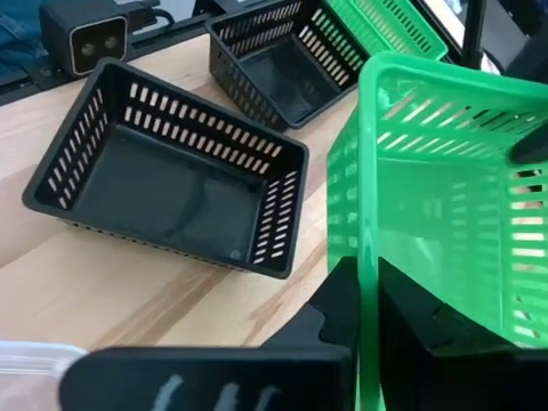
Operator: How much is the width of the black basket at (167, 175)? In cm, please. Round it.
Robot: about 11 centimetres
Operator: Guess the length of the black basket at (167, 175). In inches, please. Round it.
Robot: about 6 inches
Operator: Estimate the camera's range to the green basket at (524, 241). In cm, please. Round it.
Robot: about 17 centimetres
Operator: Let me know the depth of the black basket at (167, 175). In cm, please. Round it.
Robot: about 28 centimetres
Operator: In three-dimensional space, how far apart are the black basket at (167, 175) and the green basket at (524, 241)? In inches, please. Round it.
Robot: about 9 inches
